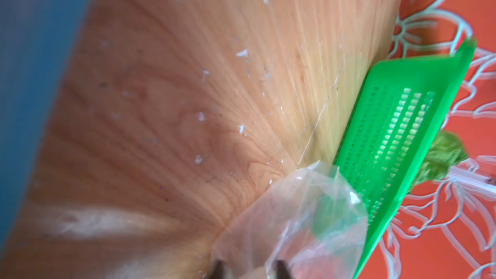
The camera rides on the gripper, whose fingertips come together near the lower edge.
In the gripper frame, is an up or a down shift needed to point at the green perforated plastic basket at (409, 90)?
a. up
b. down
a
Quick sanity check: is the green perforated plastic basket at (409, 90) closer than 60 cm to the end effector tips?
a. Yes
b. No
a
